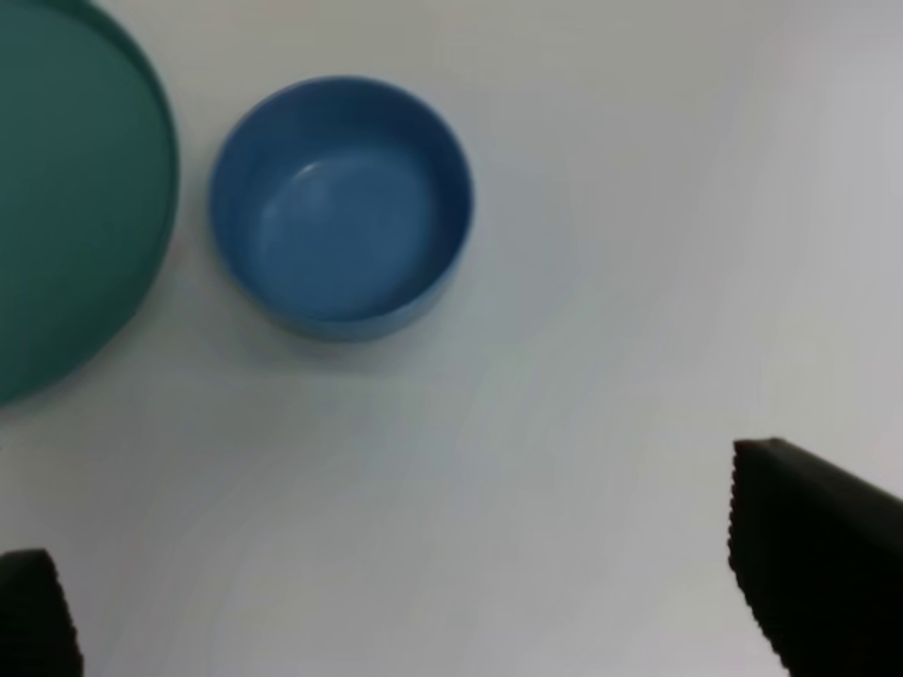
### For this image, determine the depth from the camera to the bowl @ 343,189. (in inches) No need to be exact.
17in

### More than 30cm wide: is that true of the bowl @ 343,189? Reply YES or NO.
NO

